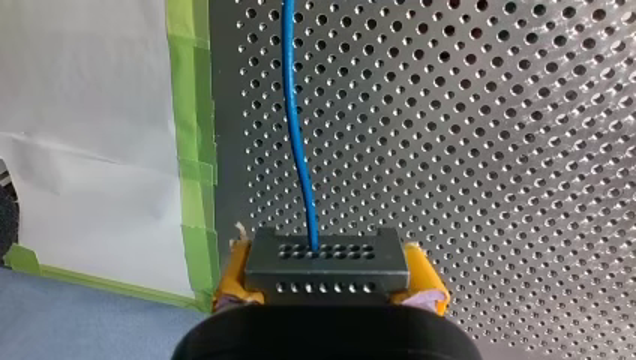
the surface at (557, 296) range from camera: 46.2 cm
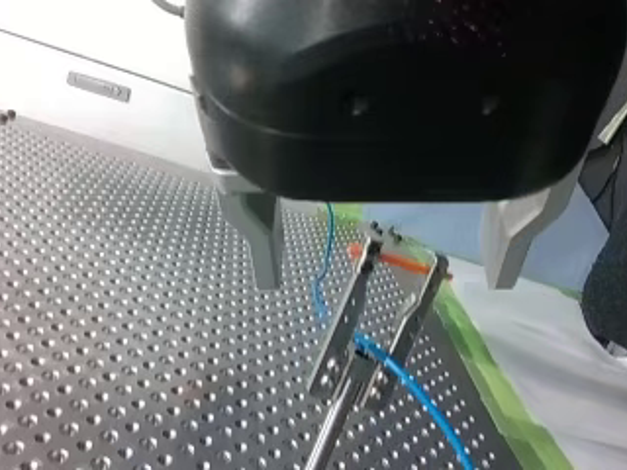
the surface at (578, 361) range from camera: 68.8 cm
